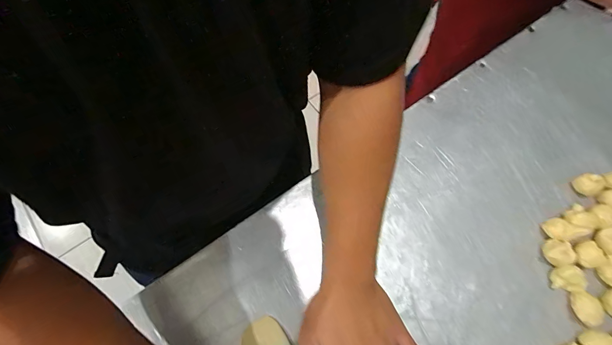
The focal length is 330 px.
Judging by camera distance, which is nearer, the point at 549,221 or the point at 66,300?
the point at 66,300

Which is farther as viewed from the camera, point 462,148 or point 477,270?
point 462,148

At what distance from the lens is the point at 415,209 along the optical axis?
42.2 cm

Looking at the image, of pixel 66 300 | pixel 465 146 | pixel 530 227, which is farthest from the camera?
pixel 465 146

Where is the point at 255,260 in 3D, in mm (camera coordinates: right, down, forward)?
(-62, 108, 403)

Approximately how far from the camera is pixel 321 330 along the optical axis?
12.72 inches

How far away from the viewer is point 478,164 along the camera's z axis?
0.446m

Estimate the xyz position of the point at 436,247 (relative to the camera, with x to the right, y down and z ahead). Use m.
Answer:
(0.161, 0.093, 0.406)

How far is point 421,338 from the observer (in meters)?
0.370

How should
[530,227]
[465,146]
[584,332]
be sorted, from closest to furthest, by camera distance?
[584,332], [530,227], [465,146]

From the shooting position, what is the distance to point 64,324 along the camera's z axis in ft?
0.871

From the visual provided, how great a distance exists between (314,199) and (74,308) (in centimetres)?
26.7

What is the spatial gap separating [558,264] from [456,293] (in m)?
0.123

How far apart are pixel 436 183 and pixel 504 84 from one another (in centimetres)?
20.1

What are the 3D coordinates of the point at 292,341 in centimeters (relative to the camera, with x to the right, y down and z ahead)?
(-1.5, 18.8, 36.4)

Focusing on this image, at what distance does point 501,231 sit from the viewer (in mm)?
412

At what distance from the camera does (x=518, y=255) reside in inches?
15.88

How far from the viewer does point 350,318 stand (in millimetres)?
323

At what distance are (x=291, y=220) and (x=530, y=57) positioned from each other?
1.495ft

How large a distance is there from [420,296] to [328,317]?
0.414ft

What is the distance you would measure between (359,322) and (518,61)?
46.3cm

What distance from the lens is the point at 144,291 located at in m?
0.382

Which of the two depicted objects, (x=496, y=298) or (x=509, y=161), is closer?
(x=496, y=298)
